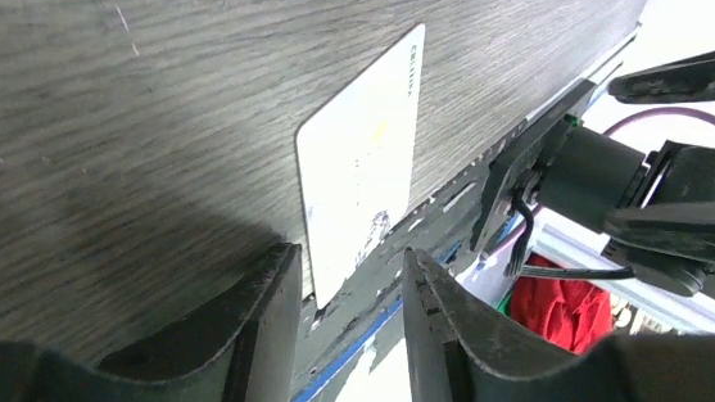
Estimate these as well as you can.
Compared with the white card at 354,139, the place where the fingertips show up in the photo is lower.
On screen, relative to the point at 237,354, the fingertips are higher.
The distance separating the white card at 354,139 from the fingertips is 3.2 cm.
